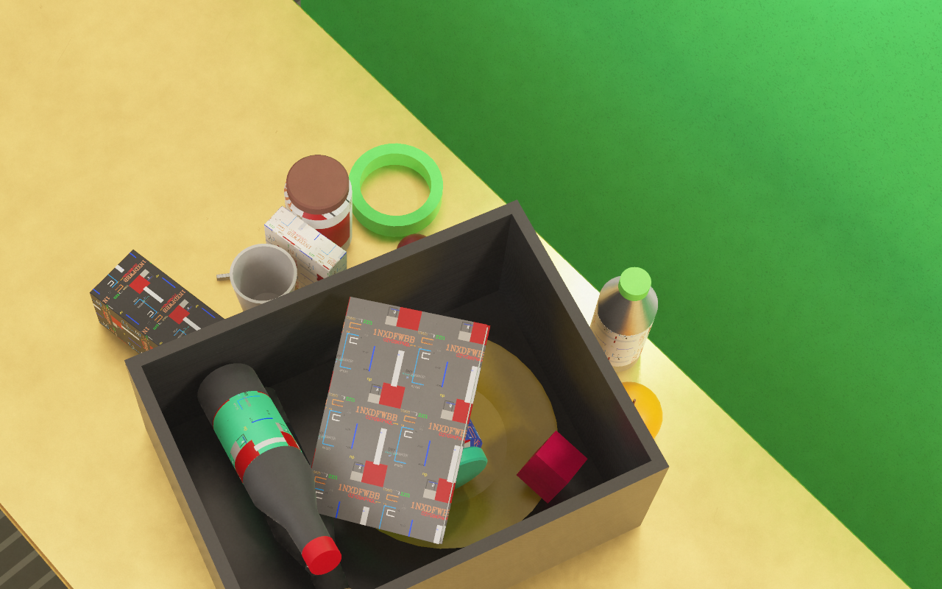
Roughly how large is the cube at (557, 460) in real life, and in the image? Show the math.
True span: about 5.7 cm
Endpoints: (532, 489), (572, 445)
Span in pixels = sqrt((572 - 532)^2 + (489 - 445)^2) = 59 px
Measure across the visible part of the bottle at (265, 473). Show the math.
True span: about 5.9 cm
Endpoints: (244, 485), (303, 453)
Span in pixels = sqrt((303 - 244)^2 + (485 - 453)^2) = 67 px
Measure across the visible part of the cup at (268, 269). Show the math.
True span: about 6.6 cm
Endpoints: (231, 285), (293, 259)
Span in pixels = sqrt((293 - 231)^2 + (285 - 259)^2) = 67 px
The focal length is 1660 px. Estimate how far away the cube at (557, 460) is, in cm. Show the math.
Distance from the camera = focal length * true span / span in pixels = 1660 * 5.7 / 59 = 160.4 cm
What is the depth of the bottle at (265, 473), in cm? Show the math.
Distance from the camera = focal length * true span / span in pixels = 1660 * 5.9 / 67 = 146.2 cm
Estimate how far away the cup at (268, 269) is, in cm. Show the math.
Distance from the camera = focal length * true span / span in pixels = 1660 * 6.6 / 67 = 163.5 cm
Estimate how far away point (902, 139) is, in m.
1.651
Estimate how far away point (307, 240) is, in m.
1.648
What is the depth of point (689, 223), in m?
2.093
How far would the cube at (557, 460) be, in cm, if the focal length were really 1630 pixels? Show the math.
Distance from the camera = focal length * true span / span in pixels = 1630 * 5.7 / 59 = 157.5 cm
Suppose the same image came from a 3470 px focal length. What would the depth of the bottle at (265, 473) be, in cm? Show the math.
Distance from the camera = focal length * true span / span in pixels = 3470 * 5.9 / 67 = 305.6 cm
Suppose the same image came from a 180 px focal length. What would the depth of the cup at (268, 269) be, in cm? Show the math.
Distance from the camera = focal length * true span / span in pixels = 180 * 6.6 / 67 = 17.7 cm
